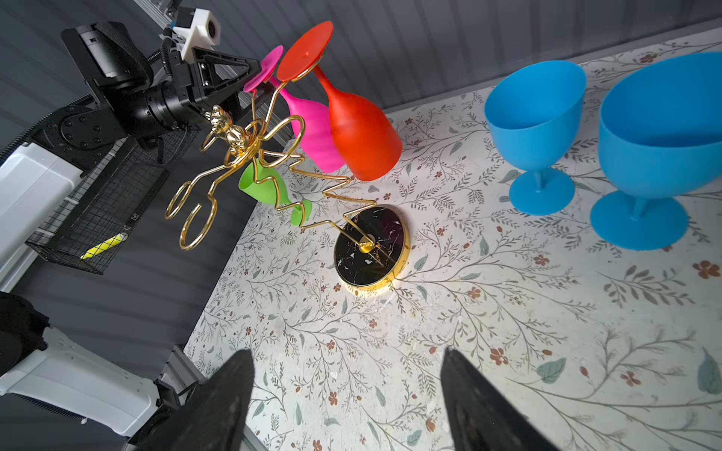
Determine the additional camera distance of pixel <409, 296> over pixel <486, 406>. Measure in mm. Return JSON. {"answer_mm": 333}
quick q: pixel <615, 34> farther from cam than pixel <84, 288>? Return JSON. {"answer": false}
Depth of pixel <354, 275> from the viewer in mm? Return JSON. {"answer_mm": 460}
